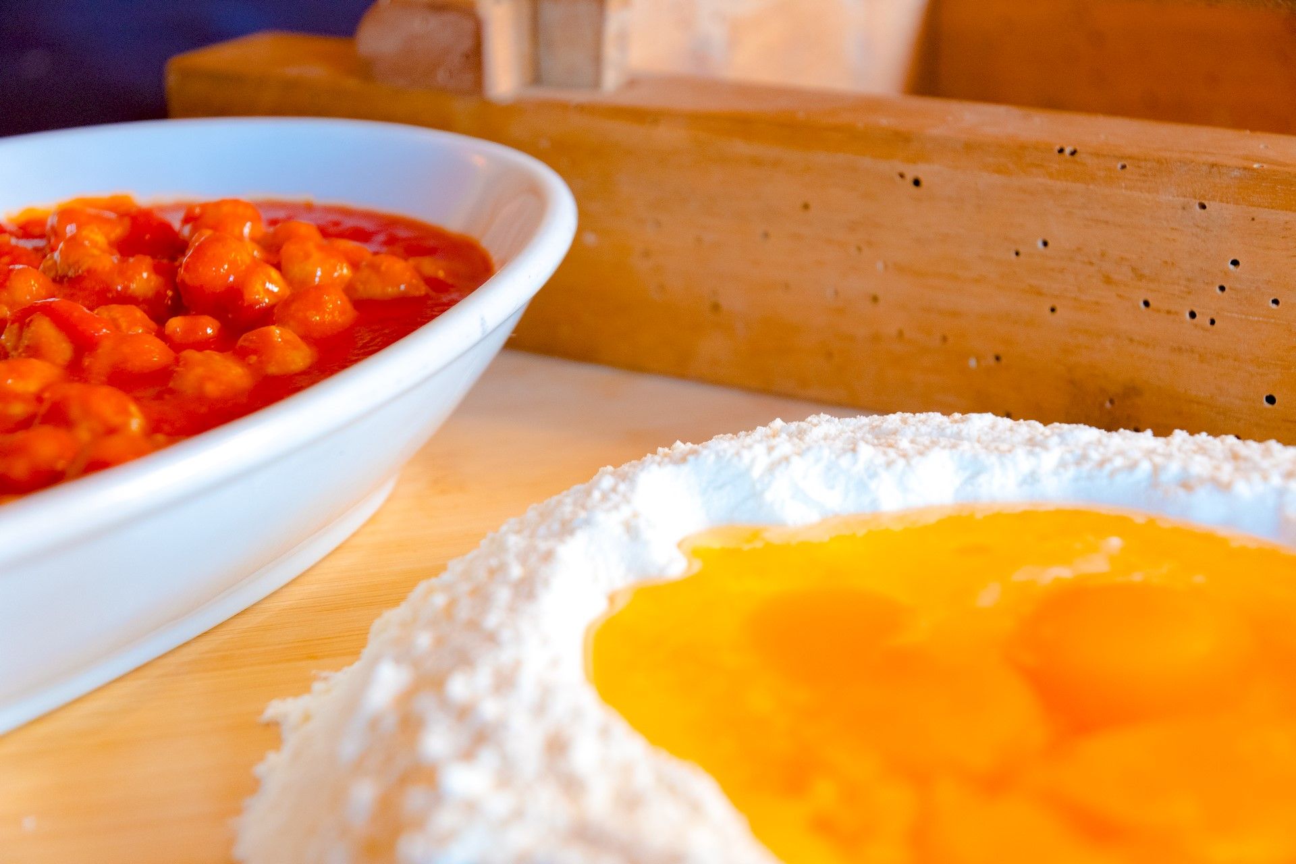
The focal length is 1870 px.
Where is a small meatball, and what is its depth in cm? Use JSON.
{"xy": [90, 410], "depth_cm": 34.7}
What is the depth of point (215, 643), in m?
0.383
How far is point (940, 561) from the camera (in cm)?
34.6
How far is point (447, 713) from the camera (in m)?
0.304
